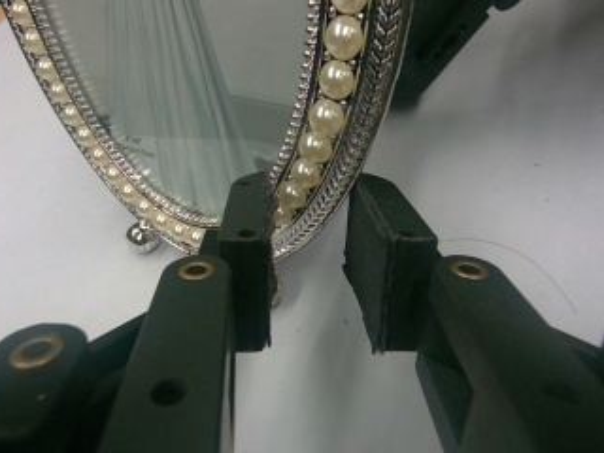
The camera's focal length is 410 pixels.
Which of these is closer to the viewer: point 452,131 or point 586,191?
point 586,191
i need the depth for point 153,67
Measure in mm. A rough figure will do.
about 116 millimetres
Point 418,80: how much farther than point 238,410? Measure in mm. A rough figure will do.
about 26 millimetres
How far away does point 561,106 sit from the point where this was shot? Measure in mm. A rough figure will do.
about 157 millimetres
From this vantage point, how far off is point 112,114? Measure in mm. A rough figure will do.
about 129 millimetres
